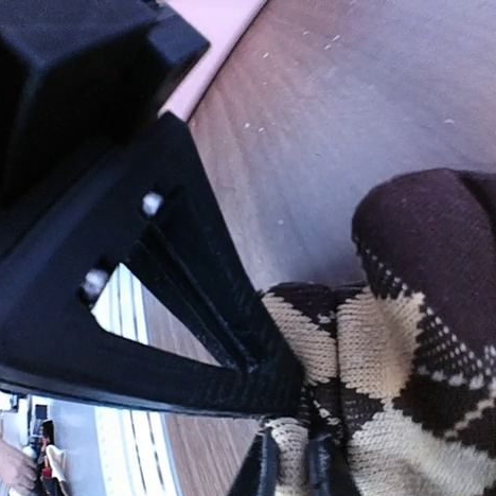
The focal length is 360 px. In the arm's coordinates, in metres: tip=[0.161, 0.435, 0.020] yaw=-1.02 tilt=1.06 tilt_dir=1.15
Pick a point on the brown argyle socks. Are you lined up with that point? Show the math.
Brown argyle socks: at (454, 351)
Going straight down, the gripper lands at: (321, 440)
Error right in the picture ≈ 0.049 m
Error up in the picture ≈ 0.021 m
Picture right, in the arm's axes = (cos(yaw), sin(yaw)) = (cos(-1.02), sin(-1.02)) = (0.523, -0.852)
Picture up, in the arm's axes = (-sin(yaw), cos(yaw)) = (0.852, 0.523)
Move = error right * picture right + error up * picture up = 0.049 * (0.523, -0.852) + 0.021 * (0.852, 0.523) = (0.044, -0.031) m
Goal = tip + move = (0.161, 0.435) + (0.044, -0.031) = (0.205, 0.404) m
Length of the move = sqrt(0.044^2 + (-0.031)^2) = 0.054 m
Lined up (within 0.02 m)? 0.054 >= 0.02, so no
